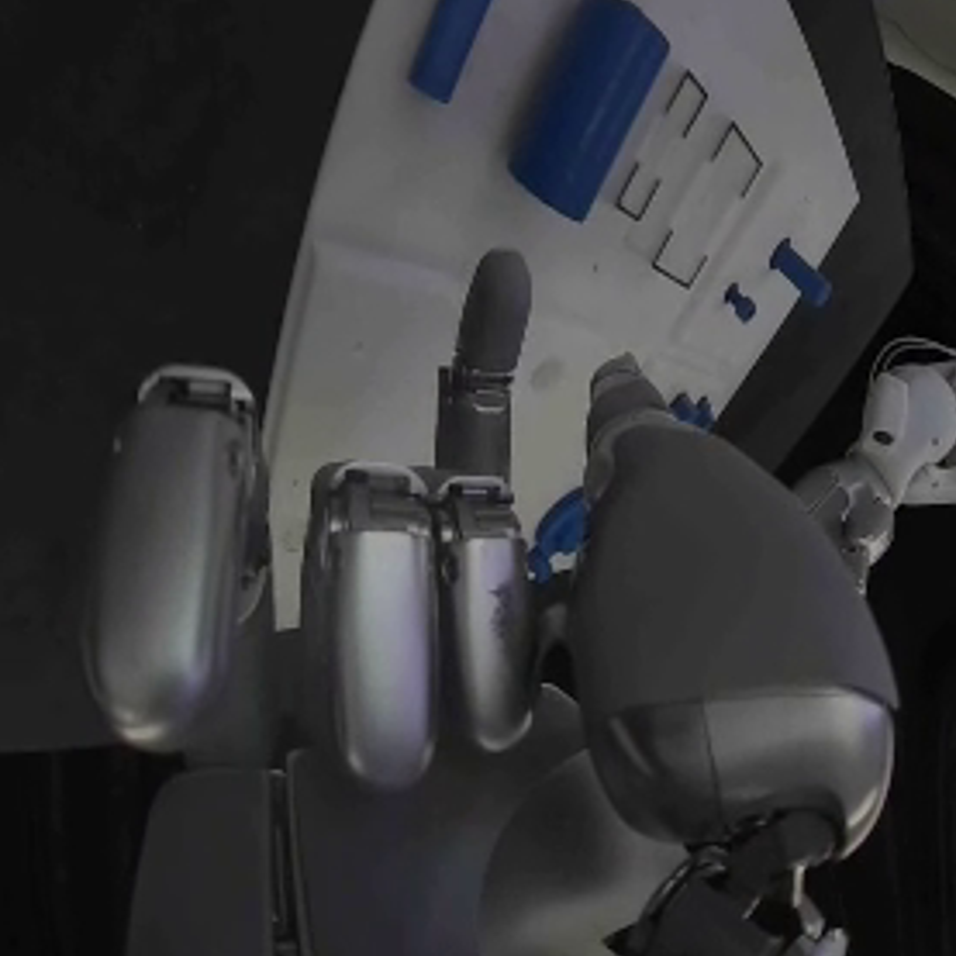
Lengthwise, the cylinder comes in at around 5.8 centimeters.
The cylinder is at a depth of 13.3 centimeters.
